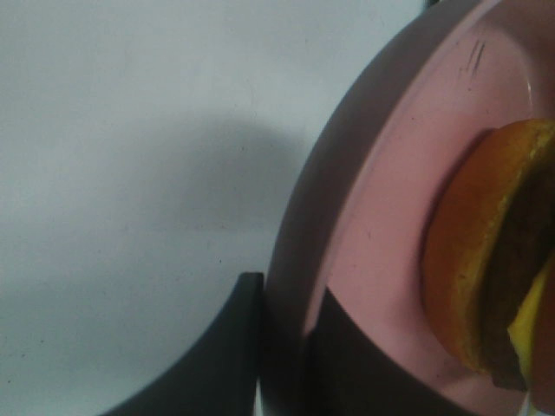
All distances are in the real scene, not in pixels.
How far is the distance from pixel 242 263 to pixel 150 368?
0.317ft

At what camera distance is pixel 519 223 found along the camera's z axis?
0.14m

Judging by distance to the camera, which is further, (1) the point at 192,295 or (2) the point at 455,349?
(1) the point at 192,295

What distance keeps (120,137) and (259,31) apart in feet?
0.41

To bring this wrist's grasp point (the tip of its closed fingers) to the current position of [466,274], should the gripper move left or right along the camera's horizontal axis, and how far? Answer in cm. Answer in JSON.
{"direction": "right", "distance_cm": 6.3}

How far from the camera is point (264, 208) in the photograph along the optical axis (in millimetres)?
342

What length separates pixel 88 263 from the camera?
0.25 metres

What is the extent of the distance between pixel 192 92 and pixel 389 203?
172mm

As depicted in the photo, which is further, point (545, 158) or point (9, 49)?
point (9, 49)

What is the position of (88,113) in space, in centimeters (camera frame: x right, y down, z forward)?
(-10.2, -4.1, 23.5)

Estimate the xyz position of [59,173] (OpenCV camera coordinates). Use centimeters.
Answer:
(-11.5, -0.9, 23.1)

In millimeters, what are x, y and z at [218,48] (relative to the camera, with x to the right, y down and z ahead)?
(-38, -93, 283)

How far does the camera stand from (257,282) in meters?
0.11

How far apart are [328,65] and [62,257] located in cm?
24.5

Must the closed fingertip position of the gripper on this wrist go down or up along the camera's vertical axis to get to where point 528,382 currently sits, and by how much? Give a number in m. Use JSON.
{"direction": "down", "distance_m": 0.030}

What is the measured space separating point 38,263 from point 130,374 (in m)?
0.10

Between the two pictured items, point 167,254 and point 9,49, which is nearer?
point 9,49

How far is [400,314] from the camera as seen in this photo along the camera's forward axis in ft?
0.52

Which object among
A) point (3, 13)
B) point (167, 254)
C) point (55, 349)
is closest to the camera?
point (3, 13)

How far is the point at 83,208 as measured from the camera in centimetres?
24.4

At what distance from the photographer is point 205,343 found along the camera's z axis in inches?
3.18

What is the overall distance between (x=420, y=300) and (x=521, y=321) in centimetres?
3.7

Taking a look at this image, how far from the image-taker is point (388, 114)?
8.5 cm

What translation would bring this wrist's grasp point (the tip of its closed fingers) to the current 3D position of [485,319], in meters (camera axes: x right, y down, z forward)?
(0.069, 0.011, 0.024)

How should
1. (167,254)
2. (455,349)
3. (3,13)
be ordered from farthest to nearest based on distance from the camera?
(167,254) > (3,13) > (455,349)

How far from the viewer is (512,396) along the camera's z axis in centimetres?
18.2

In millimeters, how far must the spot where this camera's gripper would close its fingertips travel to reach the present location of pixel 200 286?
204
